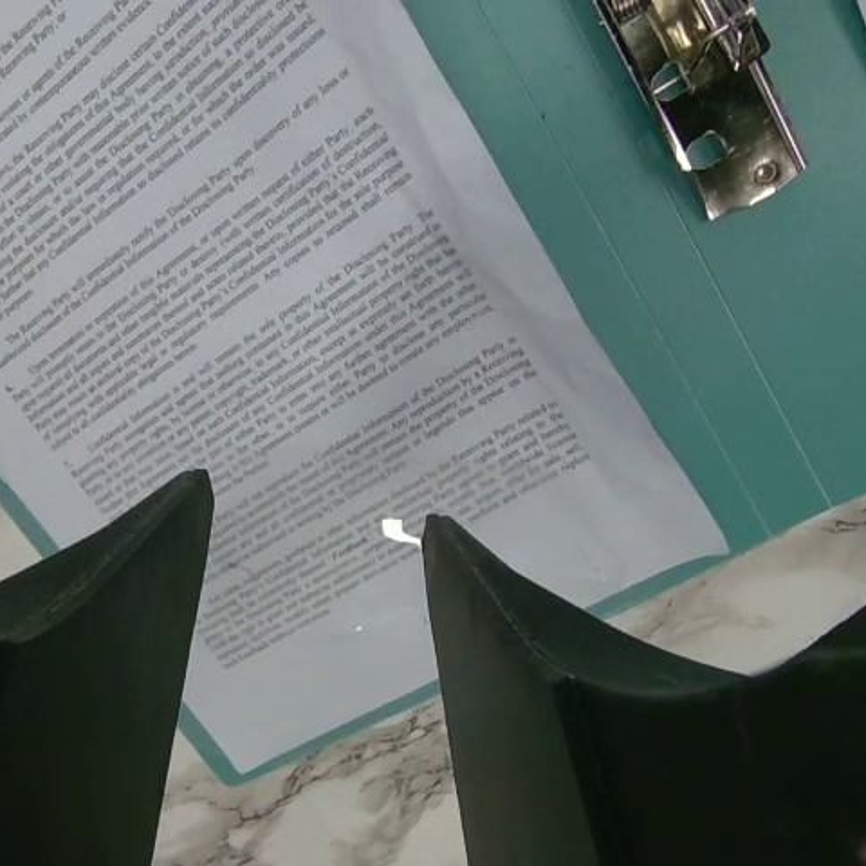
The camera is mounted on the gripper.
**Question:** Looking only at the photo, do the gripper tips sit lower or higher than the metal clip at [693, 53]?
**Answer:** lower

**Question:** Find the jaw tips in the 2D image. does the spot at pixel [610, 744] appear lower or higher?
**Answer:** lower

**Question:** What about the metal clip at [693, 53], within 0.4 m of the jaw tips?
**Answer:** yep

